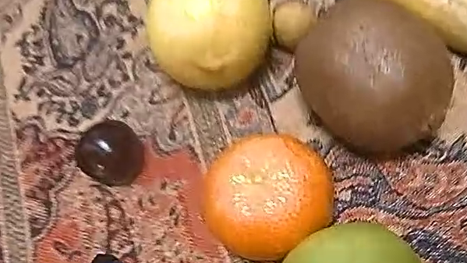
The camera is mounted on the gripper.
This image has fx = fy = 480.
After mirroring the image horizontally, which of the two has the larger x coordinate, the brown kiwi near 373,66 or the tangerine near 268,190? the tangerine
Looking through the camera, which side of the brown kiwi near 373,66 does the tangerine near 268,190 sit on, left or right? left
